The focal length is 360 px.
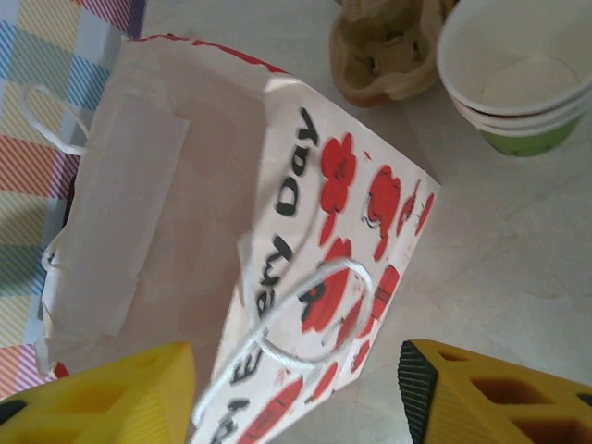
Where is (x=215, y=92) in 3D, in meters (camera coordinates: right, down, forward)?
(-0.031, -0.054, 0.150)

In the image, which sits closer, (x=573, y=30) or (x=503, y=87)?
(x=573, y=30)

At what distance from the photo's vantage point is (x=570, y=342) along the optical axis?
280 mm

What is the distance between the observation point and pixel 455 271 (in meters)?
0.331

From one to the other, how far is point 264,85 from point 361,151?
0.076 meters

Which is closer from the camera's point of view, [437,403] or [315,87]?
[437,403]

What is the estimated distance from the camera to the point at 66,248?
0.213m

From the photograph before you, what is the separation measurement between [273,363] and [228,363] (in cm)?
3.7

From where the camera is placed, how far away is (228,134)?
5.99 inches

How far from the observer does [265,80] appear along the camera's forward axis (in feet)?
0.428

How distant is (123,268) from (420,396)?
199 mm

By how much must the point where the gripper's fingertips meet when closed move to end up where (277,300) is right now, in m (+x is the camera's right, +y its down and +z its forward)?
(-0.007, -0.002, 0.062)

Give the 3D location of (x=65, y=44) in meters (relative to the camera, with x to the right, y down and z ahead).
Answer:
(-0.401, -0.316, 0.637)

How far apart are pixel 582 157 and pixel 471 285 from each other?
0.135 metres

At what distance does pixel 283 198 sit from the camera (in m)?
0.140

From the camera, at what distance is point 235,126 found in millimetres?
148

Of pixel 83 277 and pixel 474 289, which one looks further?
pixel 474 289

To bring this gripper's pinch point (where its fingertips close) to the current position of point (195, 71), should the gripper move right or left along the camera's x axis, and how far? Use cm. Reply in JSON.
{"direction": "left", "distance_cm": 4.3}

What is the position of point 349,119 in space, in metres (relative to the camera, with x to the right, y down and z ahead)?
(0.027, -0.049, 0.171)

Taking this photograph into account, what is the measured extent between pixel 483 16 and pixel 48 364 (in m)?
0.327

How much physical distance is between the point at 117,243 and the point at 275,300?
0.401 ft

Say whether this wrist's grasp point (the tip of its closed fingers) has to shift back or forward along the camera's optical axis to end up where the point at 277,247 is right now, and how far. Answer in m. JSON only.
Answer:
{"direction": "forward", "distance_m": 0.052}

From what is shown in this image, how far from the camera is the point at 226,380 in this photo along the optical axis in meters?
0.141

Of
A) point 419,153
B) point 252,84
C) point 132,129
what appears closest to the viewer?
point 252,84

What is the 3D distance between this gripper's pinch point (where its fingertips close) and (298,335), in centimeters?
9.4

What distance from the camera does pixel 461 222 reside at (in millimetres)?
333

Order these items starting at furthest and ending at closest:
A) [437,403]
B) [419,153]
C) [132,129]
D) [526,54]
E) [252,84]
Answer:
[419,153]
[526,54]
[132,129]
[252,84]
[437,403]
